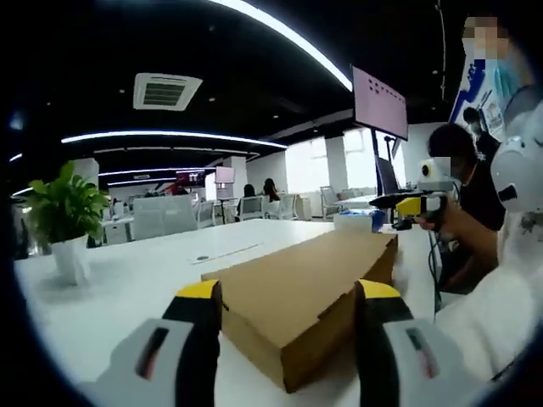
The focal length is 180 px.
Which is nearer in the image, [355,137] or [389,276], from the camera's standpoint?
[389,276]

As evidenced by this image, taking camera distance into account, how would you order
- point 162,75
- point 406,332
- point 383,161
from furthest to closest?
point 162,75 → point 383,161 → point 406,332

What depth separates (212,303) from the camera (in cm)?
8.0

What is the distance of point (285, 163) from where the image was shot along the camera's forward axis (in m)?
5.592

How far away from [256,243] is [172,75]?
226.3cm

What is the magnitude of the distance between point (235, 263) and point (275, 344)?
1.362ft

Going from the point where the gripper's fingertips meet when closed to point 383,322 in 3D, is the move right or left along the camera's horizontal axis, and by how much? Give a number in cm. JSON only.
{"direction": "right", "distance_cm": 4.5}

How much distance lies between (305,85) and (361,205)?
2.266 metres

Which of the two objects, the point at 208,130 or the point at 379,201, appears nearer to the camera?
the point at 379,201

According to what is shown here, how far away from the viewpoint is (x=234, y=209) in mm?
3490

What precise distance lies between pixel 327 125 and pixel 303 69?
2588mm

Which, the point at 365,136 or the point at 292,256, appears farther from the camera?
the point at 365,136

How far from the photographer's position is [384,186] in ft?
2.732

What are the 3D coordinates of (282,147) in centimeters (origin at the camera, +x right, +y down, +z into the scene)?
(-4.4, -186.1, 552.0)

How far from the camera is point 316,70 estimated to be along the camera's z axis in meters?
2.181

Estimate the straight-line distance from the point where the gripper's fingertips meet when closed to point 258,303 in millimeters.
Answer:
46

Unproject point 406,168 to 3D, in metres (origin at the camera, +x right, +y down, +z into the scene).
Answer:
(2.878, -0.886, 3.409)

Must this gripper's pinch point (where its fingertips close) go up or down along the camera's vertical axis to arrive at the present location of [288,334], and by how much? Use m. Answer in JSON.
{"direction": "down", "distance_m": 0.039}

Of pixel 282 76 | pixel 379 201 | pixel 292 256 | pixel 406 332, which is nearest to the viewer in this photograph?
pixel 406 332

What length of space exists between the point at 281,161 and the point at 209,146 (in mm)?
2305

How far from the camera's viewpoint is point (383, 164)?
3.057ft

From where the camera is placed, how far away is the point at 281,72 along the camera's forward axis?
217.2 centimetres

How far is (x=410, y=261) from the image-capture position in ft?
1.147

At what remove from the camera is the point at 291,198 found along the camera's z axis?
10.381ft

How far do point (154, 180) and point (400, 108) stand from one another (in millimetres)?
6118

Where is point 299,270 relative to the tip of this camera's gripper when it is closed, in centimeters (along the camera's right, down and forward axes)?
(2.0, 2.8, 8.3)

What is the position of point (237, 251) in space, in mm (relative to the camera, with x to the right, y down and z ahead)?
(-160, 156, 587)
